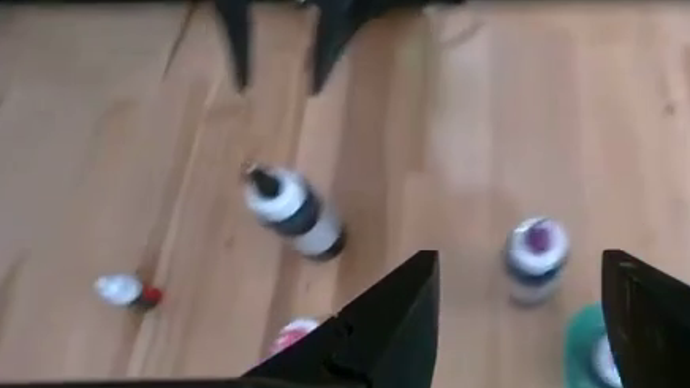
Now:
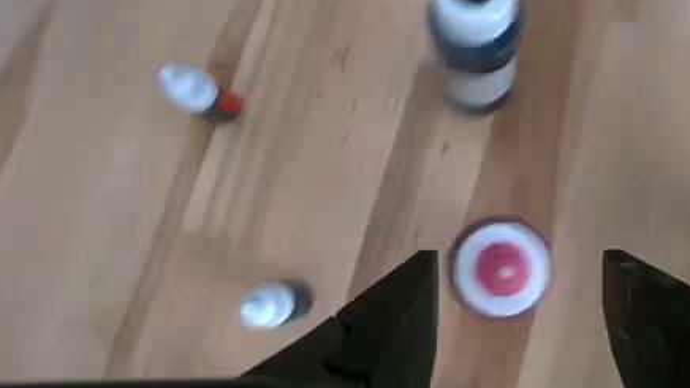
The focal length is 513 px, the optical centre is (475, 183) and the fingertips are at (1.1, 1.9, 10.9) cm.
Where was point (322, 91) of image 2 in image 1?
[217, 268]
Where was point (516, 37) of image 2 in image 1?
[314, 207]
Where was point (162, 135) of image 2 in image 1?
[104, 327]
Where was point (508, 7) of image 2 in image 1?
[294, 193]
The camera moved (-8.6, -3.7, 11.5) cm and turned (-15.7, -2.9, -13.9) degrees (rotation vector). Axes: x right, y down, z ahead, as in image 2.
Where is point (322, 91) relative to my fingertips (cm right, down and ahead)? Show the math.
Same point in image 1: (217, 268)
Lens distortion: small
Without the rotation = (217, 268) rotated by (15.7, 2.9, 13.9) degrees = (251, 67)
Disparity in x = 251 − 322 = -71 px
Pixels from centre = 251 − 475 = -224 px
Depth = (focal length × move right − pixels from centre × move ahead) / disparity = (513 × (-8.6) − (-224) × 11.5) / (-71) = (-4411.8 − (-2576)) / (-71) = -1835.8 / (-71) = 25.9 cm
Right of the camera = (x − centre x) × depth / focal length = (322 − 475) × 25.9 / 513 = -7.7 cm
Down from the camera = (y − centre y) × depth / focal length = (91 − 183) × 25.9 / 513 = -4.6 cm
Offset = (right, down, depth) − fingertips = (-7.7, -4.6, 25.9) − (1.1, 1.9, 10.9) = (-8.8, -6.5, 15.0) cm
Would closing now pinch that exact spot? no
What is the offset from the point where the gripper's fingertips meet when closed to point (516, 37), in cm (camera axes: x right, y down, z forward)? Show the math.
Same point in image 1: (314, 207)
Lens distortion: small
Without the rotation = (314, 207) rotated by (15.7, 2.9, 13.9) degrees = (353, 29)
Disparity in x = 353 − 516 = -163 px
Pixels from centre = 353 − 475 = -122 px
Depth = (focal length × move right − pixels from centre × move ahead) / disparity = (513 × (-8.6) − (-122) × 11.5) / (-163) = (-4411.8 − (-1403)) / (-163) = -3008.8 / (-163) = 18.5 cm
Right of the camera = (x − centre x) × depth / focal length = (516 − 475) × 18.5 / 513 = 1.5 cm
Down from the camera = (y − centre y) × depth / focal length = (37 − 183) × 18.5 / 513 = -5.3 cm
Offset = (right, down, depth) − fingertips = (1.5, -5.3, 18.5) − (1.1, 1.9, 10.9) = (0.4, -7.2, 7.6) cm
Would closing now pinch that exact spot? no
